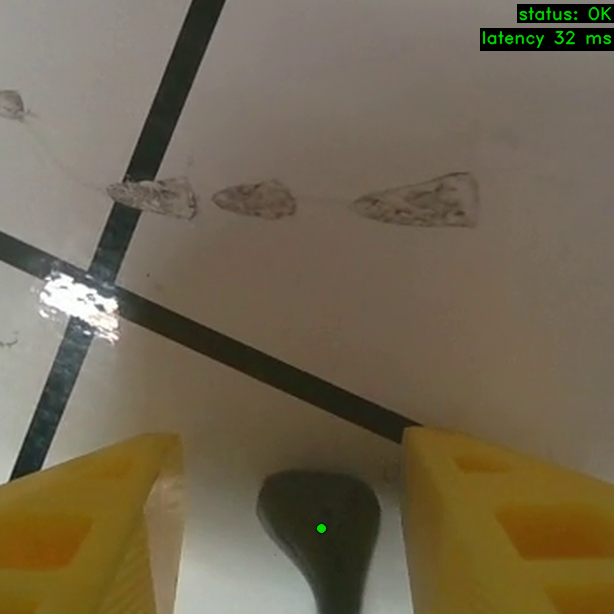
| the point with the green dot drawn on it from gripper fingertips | 1 cm |
